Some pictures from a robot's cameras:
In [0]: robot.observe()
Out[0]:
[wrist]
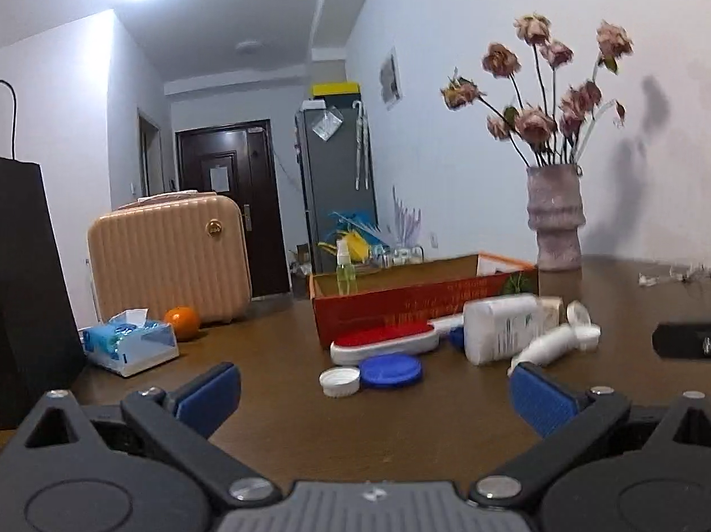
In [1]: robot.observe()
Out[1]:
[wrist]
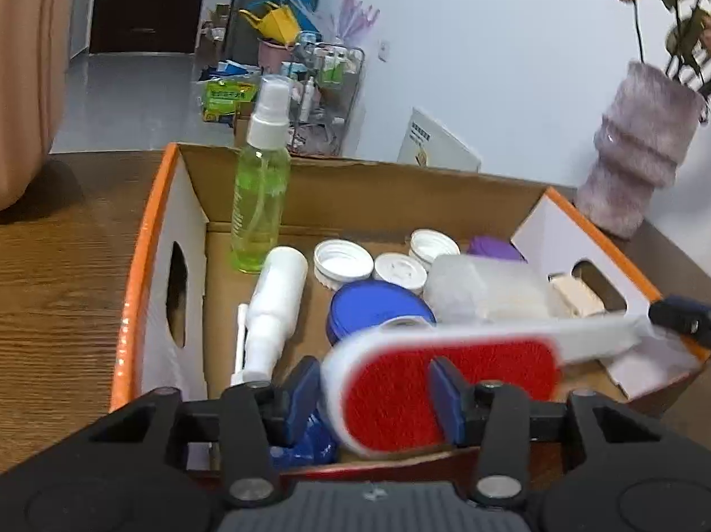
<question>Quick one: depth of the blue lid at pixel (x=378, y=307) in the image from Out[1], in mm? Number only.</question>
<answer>261</answer>
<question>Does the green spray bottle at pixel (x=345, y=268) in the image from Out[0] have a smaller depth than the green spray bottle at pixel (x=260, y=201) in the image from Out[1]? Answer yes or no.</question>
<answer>No</answer>
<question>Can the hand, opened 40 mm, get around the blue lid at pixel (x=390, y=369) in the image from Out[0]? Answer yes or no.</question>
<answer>No</answer>
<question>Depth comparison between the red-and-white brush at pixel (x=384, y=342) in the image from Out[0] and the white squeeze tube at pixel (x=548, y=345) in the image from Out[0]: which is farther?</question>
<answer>red-and-white brush</answer>
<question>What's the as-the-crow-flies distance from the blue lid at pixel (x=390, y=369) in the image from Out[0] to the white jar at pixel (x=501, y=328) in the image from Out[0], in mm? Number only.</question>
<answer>124</answer>
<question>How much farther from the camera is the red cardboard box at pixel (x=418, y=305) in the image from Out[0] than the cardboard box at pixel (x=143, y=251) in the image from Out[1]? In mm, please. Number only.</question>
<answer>405</answer>
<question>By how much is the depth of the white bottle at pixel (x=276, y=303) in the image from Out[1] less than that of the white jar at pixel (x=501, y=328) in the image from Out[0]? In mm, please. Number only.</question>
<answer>208</answer>
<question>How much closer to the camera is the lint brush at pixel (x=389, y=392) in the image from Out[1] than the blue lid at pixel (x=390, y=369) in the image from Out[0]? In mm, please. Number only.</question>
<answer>274</answer>
